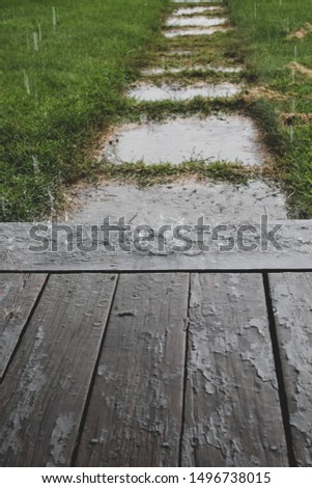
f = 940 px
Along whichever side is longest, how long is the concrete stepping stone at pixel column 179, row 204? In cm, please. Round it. 57
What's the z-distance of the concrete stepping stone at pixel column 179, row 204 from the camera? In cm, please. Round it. 259
